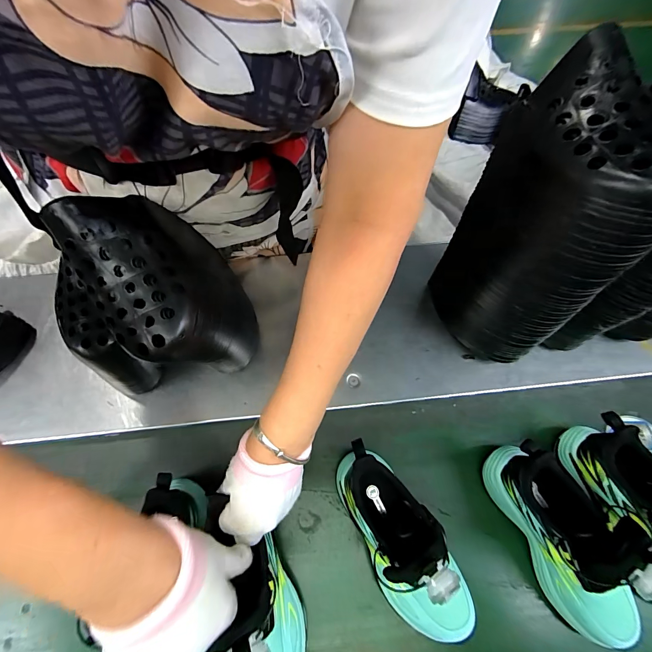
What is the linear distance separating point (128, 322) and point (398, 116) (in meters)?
0.222

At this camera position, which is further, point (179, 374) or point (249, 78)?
point (179, 374)

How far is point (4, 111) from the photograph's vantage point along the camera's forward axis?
0.147 metres

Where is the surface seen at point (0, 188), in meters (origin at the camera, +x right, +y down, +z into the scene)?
(-0.666, -0.279, 0.663)

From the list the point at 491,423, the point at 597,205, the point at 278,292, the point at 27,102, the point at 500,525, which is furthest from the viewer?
the point at 278,292

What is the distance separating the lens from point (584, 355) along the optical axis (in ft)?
1.537

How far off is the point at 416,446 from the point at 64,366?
46.7 cm

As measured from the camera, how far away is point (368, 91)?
0.597 ft

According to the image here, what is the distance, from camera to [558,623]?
352 millimetres

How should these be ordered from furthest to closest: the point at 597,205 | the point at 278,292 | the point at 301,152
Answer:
1. the point at 278,292
2. the point at 301,152
3. the point at 597,205

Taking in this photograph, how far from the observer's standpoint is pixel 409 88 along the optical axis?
0.576 feet

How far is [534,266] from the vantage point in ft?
1.039

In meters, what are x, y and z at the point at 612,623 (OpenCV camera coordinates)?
(0.271, 0.283, 0.314)

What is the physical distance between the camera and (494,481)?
385mm

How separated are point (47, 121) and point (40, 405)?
1.248ft

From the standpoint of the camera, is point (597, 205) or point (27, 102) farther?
point (597, 205)

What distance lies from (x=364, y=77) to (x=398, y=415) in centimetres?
36.9

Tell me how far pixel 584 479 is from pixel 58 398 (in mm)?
636

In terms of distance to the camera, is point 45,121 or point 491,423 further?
point 491,423

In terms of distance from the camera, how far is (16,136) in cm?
16.3

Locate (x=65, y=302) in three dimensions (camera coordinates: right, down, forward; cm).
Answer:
(-24.1, -2.0, 29.9)

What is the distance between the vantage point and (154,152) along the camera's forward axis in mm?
211

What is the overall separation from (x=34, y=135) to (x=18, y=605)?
1.482ft
